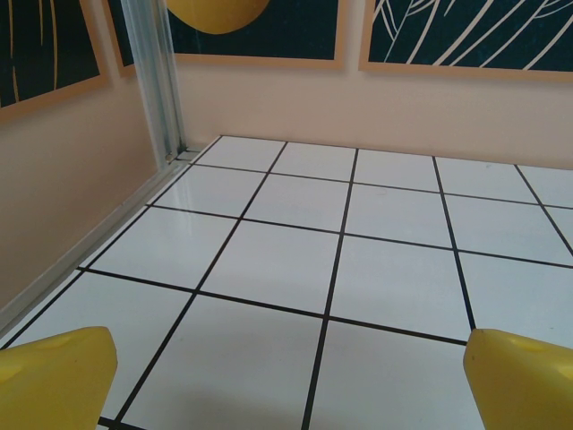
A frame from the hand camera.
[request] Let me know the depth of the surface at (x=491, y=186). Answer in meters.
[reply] 0.402 meters
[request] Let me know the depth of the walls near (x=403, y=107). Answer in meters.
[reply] 0.453 meters
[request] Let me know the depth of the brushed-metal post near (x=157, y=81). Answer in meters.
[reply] 0.479 meters
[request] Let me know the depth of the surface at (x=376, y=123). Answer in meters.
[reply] 0.472 meters
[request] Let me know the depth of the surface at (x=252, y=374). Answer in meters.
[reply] 0.214 meters
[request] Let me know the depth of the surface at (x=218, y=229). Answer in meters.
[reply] 0.335 meters
